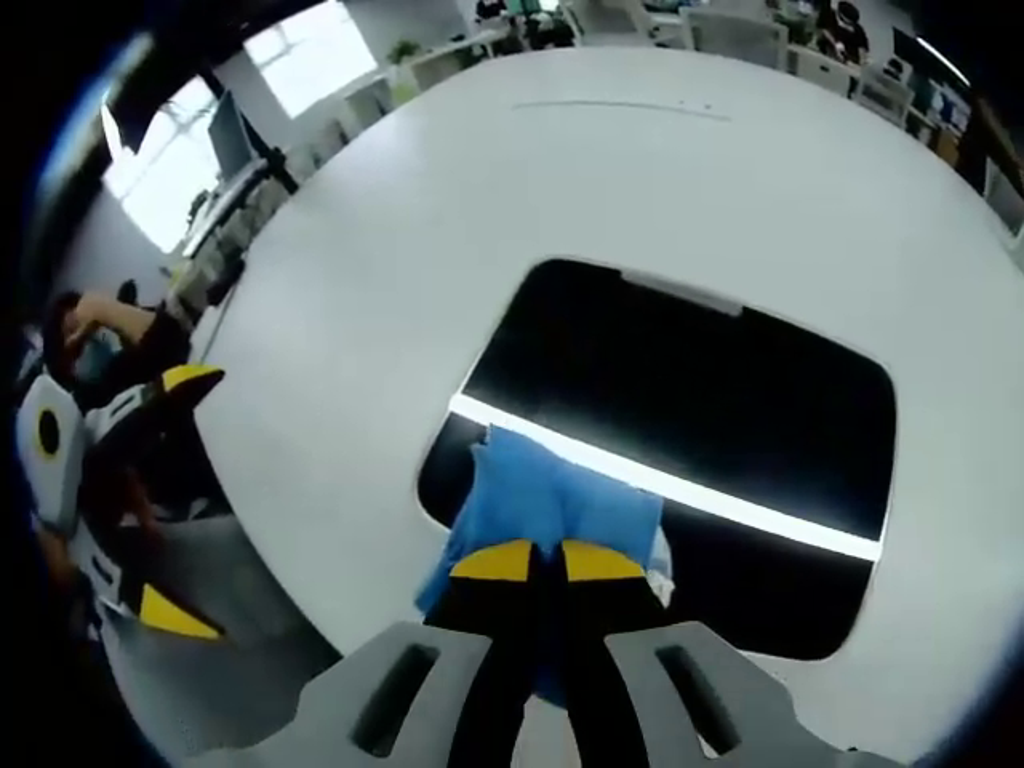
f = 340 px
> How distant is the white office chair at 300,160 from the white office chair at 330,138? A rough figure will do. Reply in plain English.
They're about 50 cm apart.
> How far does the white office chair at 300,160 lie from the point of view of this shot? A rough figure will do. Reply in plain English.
Somewhere near 281 cm.
